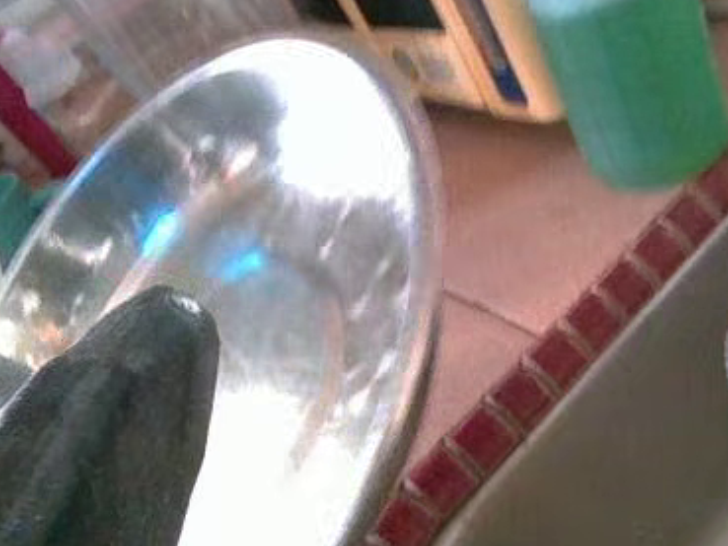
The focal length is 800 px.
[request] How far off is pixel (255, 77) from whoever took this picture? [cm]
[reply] approximately 20.8 cm
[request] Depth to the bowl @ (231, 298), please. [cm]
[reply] approximately 21.8 cm
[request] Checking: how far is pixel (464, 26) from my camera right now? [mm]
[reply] approximately 340 mm
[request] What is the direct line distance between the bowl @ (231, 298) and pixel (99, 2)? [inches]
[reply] approximately 7.1 in
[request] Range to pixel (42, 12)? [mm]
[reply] approximately 390 mm
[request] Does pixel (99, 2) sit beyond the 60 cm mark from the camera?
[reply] no
